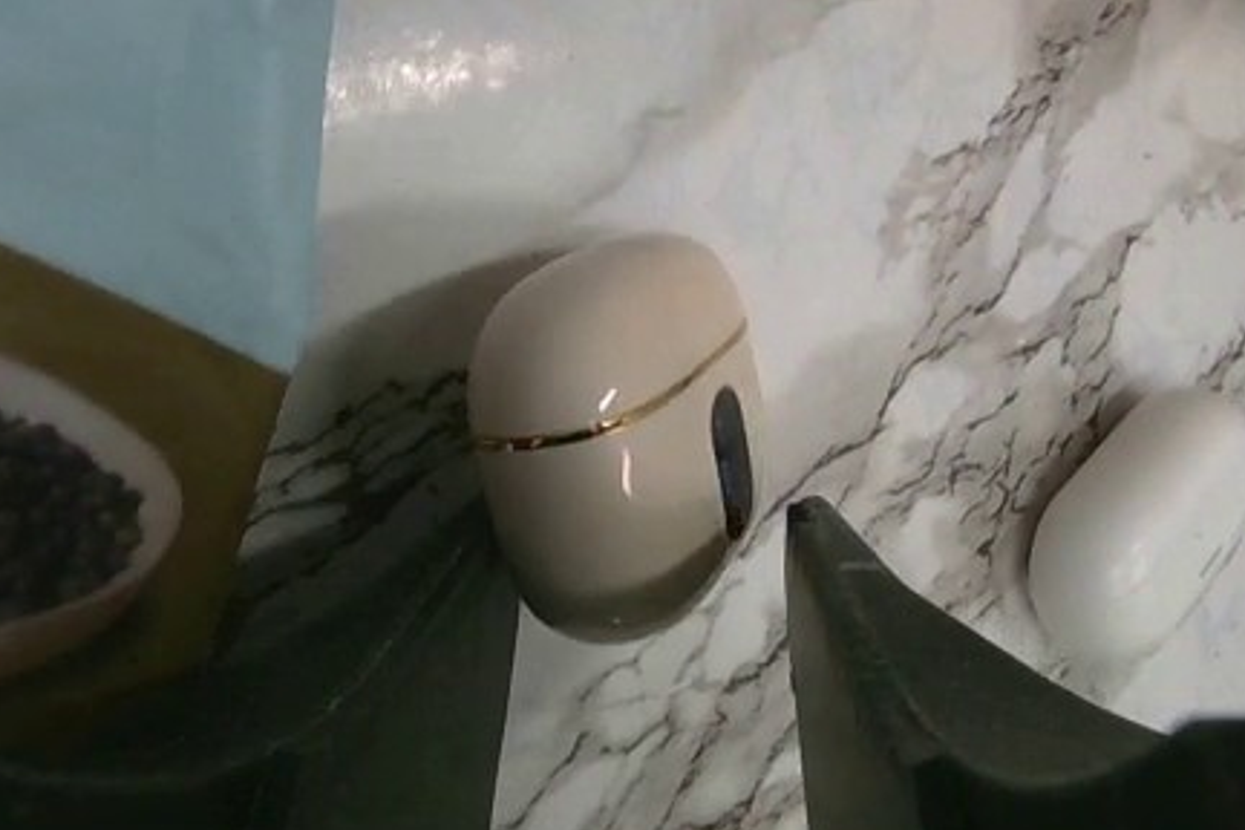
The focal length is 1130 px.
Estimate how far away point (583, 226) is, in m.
0.16
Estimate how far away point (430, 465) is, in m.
0.15
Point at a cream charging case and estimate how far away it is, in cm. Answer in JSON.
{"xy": [612, 384], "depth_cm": 12.7}
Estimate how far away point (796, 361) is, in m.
0.18
